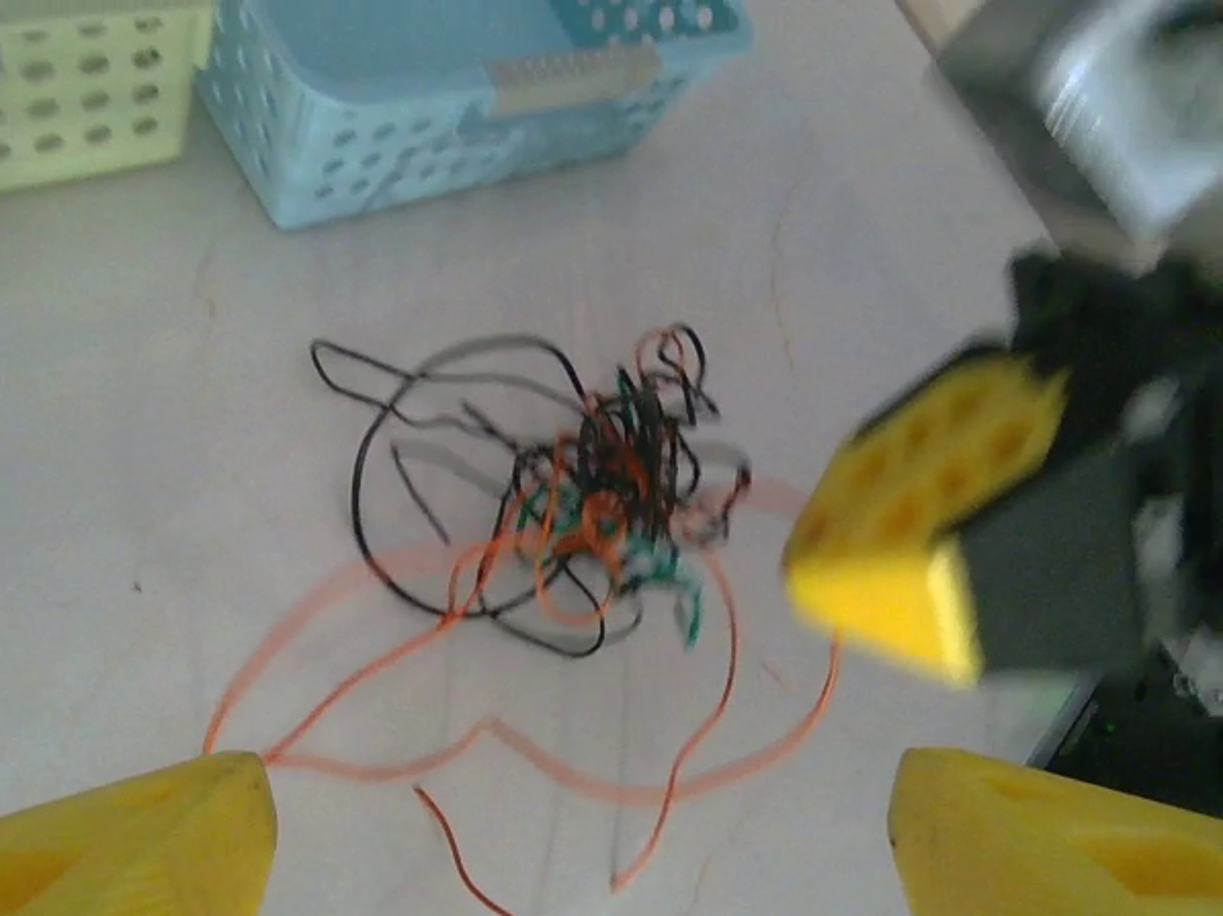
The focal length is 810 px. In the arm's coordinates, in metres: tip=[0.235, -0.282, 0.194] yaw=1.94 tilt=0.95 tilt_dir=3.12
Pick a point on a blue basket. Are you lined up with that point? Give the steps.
Blue basket: pixel (355, 107)
Going straight down, the gripper lands at: (307, 817)
Offset right in the picture: about -0.023 m (as if seen from straight overhead; perspective puts the point's pixel right of the landing spot)
Offset up in the picture: about 0.190 m
Picture right, in the arm's axes = (cos(yaw), sin(yaw)) = (cos(1.94), sin(1.94)) = (-0.361, 0.933)
Picture up, in the arm's axes = (-sin(yaw), cos(yaw)) = (-0.933, -0.361)
Move = offset right * picture right + offset up * picture up = -0.023 * (-0.361, 0.933) + 0.190 * (-0.933, -0.361) = (-0.169, -0.090) m
New position = tip + move = (0.235, -0.282) + (-0.169, -0.090) = (0.066, -0.372) m
Distance to move = sqrt((-0.169)^2 + (-0.090)^2) = 0.191 m
Lined up (within 0.02 m)? 0.191 >= 0.02, so no
